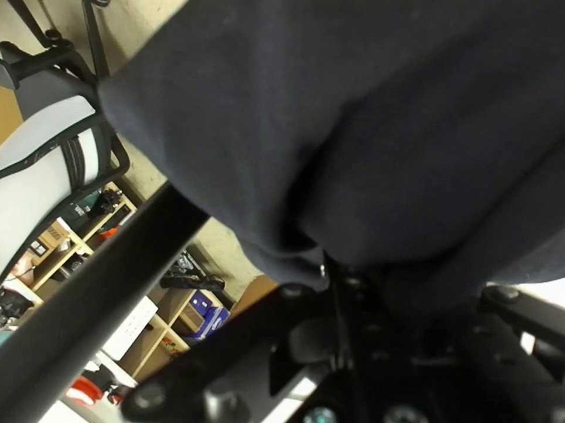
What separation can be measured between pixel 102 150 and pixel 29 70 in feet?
1.27

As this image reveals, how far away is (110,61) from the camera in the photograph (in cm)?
217.1

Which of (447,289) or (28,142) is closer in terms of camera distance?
(447,289)

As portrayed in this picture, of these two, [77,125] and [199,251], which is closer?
[77,125]

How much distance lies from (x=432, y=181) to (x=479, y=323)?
3.6cm

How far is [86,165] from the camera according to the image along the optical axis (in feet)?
5.89

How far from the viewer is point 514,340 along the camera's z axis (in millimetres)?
95

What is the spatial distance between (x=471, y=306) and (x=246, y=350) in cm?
6.3

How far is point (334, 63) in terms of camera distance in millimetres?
103

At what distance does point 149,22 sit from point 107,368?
188.5 cm

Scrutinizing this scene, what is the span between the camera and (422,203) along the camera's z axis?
11.2cm

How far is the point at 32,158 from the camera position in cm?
142.9

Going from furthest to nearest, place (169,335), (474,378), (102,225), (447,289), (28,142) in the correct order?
(169,335) > (102,225) > (28,142) > (447,289) > (474,378)

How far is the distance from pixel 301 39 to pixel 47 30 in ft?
8.44

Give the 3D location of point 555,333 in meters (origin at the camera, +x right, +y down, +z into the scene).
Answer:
(0.067, 0.030, 0.105)

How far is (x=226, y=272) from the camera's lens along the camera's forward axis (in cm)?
315.0

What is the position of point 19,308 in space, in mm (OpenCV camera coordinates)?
(-1429, 528, 2359)

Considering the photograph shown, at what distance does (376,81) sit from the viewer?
105 millimetres

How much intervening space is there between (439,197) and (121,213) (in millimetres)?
2821

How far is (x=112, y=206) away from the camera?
8.741 ft

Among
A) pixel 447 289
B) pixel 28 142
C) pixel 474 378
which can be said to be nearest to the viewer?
pixel 474 378

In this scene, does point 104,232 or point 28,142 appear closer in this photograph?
point 28,142

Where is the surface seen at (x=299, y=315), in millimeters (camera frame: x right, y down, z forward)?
(4, 27, 111)
